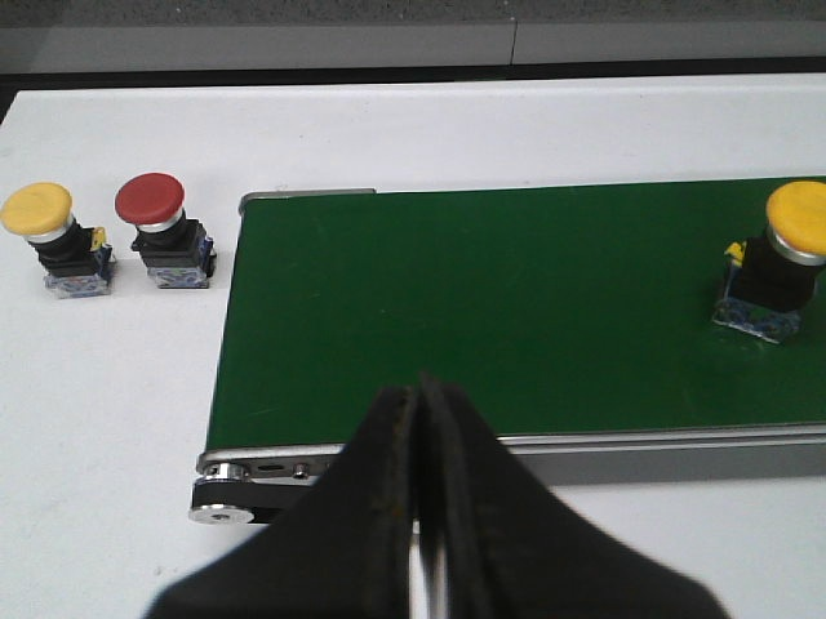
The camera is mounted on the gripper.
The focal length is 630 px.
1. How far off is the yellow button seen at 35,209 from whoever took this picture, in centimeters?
Approximately 35.8 centimeters.
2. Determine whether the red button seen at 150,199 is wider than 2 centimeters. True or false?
true
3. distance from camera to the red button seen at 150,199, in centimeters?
Somewhere near 36.2 centimeters.
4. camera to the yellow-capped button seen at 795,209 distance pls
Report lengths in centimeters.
27.8 centimeters from the camera.
